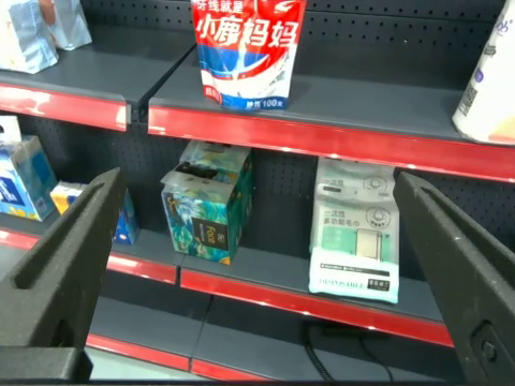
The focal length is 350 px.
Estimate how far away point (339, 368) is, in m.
0.915
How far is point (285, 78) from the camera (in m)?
0.449
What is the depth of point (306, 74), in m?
0.548
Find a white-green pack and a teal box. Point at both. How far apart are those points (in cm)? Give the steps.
White-green pack: pixel (354, 237), depth: about 69.5 cm
Teal box: pixel (8, 164), depth: about 69.5 cm
Difference across the image: about 70.0 cm
Depth difference = 69.5 - 69.5 = 0.0 cm
Straight-line distance = sqrt(difference across the image^2 + depth difference^2) = sqrt(70.0^2 + 0.0^2) = 70.0 cm
